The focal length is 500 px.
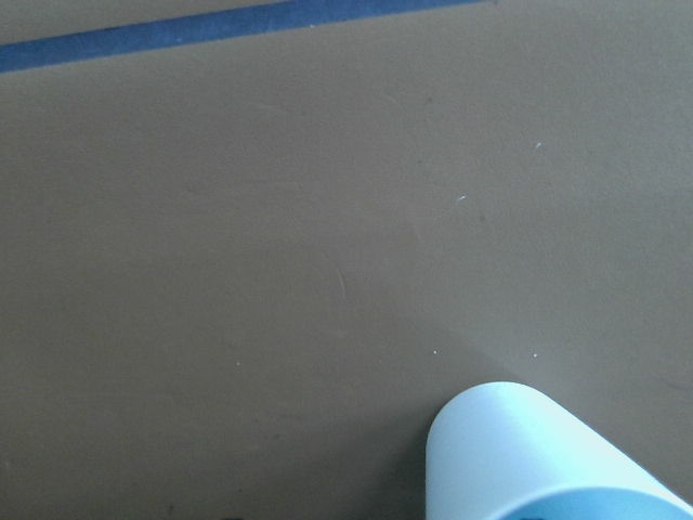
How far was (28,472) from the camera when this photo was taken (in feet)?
0.697

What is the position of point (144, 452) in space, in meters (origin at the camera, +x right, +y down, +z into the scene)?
(-0.084, 0.079, 0.210)

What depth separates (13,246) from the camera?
198 millimetres

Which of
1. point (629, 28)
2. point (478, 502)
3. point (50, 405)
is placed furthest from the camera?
point (50, 405)

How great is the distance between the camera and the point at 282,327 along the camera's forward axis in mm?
201

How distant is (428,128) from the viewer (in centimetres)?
18.9

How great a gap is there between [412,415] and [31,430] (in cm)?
15.9

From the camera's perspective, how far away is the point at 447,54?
0.607 feet

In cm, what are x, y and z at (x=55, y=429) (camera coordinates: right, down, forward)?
(-12.1, 7.0, 20.9)

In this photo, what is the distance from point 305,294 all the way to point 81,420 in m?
0.108

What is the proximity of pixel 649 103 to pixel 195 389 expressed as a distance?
20.7 centimetres

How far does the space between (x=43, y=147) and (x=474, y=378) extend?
191 millimetres

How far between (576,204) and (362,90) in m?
0.092

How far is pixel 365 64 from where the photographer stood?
186mm

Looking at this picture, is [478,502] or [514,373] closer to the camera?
[478,502]

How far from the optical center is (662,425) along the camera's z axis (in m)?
0.205

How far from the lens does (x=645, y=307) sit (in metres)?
0.198

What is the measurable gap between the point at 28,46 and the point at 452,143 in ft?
0.534

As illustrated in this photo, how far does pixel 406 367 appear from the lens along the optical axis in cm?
20.3

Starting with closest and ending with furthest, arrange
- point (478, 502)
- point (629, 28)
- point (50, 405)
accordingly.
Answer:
point (478, 502) → point (629, 28) → point (50, 405)

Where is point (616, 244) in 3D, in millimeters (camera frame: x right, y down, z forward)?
(104, -7, 194)

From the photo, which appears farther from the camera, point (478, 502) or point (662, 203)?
point (662, 203)
